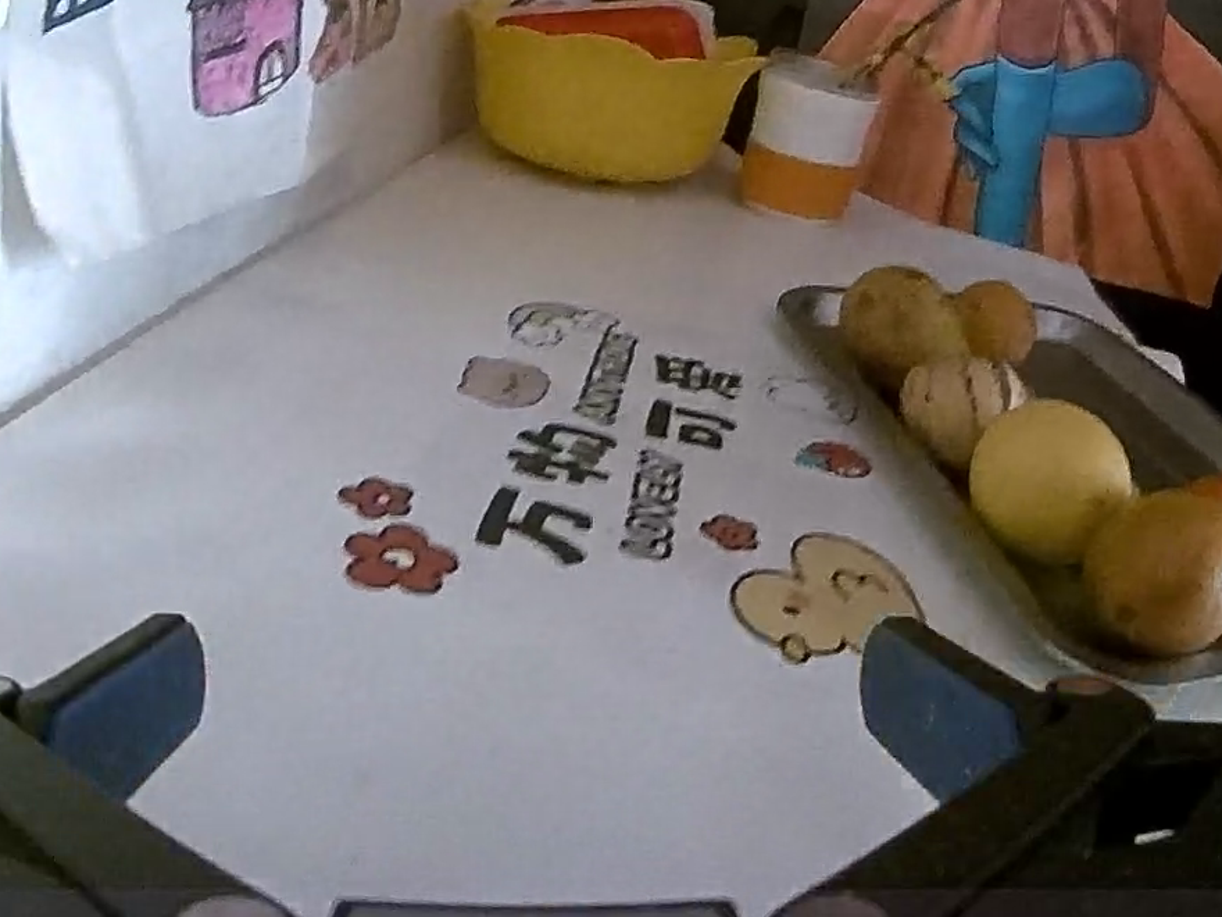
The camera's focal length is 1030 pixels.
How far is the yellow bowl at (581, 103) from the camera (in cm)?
66.1
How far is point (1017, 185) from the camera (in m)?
1.02
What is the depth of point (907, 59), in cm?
97.7
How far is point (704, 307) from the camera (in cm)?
49.7
